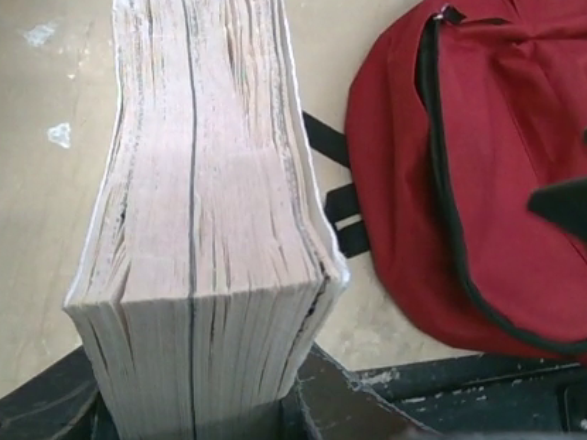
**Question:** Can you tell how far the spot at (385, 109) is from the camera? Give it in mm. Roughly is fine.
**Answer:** 469 millimeters.

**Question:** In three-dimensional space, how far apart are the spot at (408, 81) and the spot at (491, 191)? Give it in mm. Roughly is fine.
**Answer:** 117 millimeters.

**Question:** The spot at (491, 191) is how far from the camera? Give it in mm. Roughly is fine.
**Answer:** 485 millimeters.

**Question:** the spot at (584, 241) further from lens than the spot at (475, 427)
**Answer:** No.

